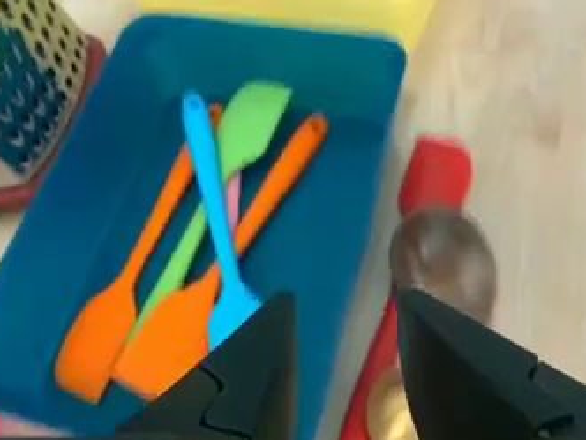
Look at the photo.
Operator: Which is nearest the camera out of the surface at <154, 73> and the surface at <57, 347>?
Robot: the surface at <57, 347>
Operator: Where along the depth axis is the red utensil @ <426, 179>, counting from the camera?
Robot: 355 mm
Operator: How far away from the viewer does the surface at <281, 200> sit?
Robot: 366 mm
